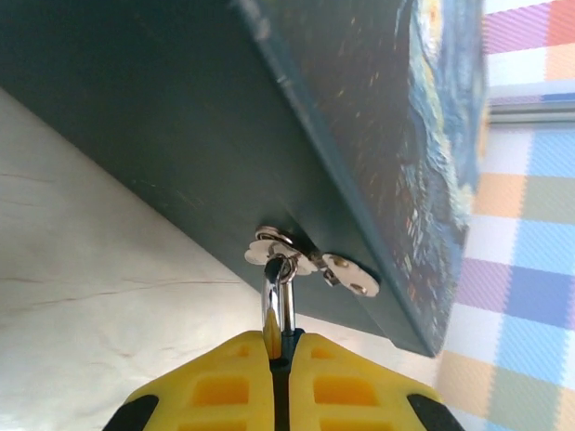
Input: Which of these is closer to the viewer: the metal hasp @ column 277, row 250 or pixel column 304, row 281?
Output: The metal hasp @ column 277, row 250
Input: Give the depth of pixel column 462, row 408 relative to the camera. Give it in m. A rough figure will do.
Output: 0.62m
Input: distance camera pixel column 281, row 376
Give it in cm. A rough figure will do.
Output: 7cm
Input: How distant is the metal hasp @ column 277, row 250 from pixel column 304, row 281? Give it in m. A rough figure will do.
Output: 0.04m
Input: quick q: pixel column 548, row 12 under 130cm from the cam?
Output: Yes
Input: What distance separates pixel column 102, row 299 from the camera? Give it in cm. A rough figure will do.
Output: 11cm
